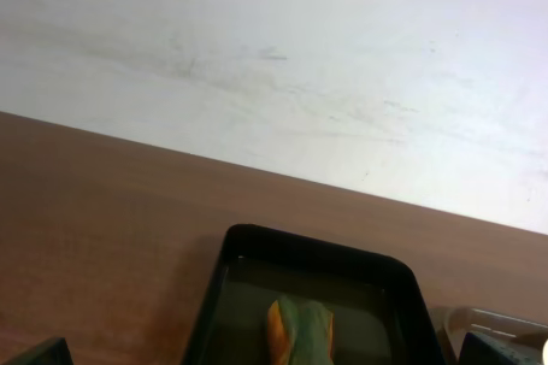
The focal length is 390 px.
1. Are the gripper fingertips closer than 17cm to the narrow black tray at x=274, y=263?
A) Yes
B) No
B)
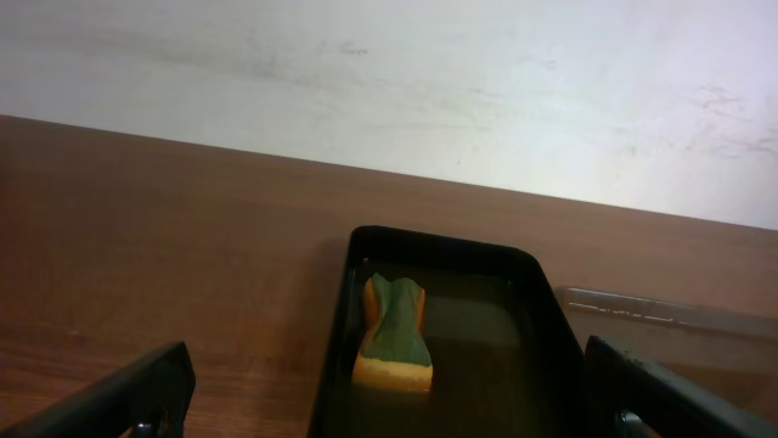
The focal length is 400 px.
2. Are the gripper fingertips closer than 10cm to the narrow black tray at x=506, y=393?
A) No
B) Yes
A)
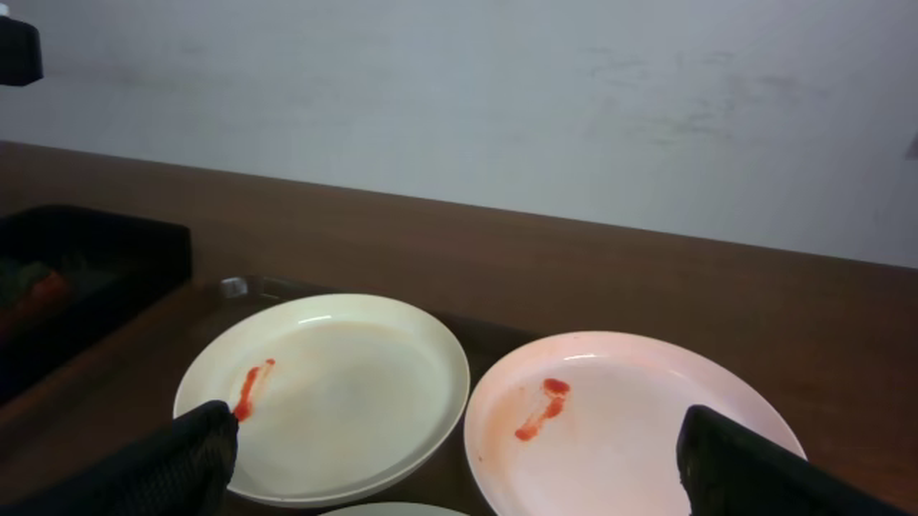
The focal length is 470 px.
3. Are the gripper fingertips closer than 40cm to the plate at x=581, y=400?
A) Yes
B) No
A)
